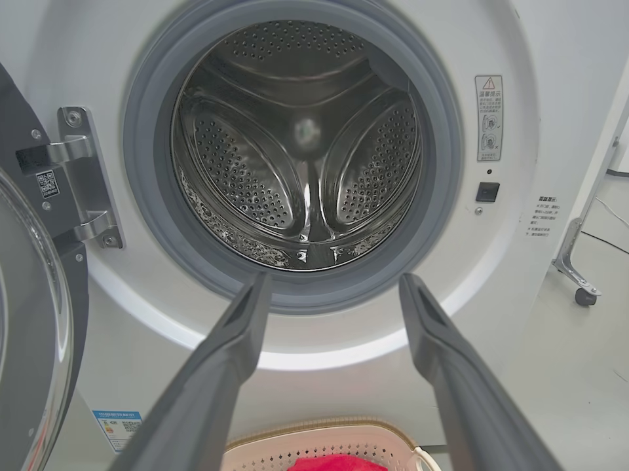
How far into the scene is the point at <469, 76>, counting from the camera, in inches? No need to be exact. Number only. 10
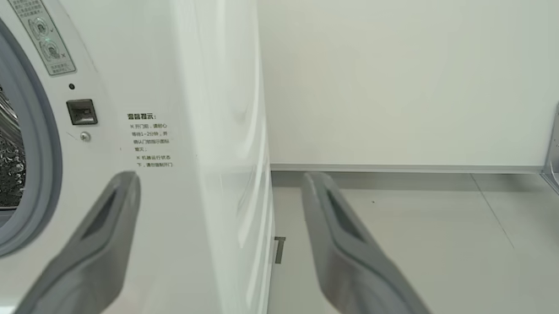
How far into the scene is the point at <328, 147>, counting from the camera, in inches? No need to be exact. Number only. 35
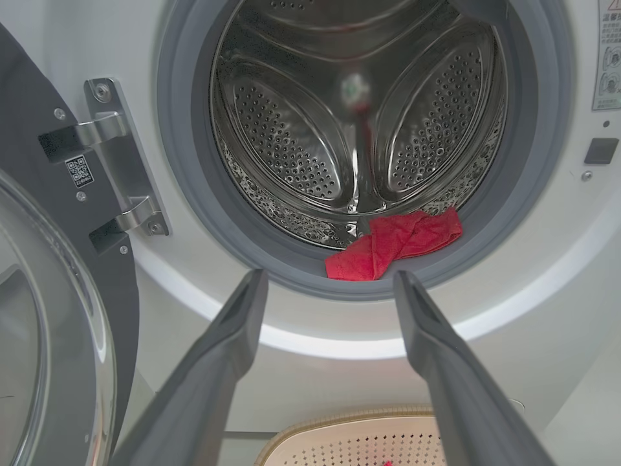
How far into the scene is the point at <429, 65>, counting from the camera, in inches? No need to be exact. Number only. 19
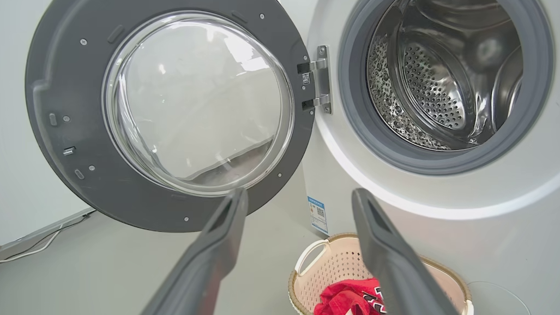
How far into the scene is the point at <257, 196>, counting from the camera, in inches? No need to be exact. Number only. 19
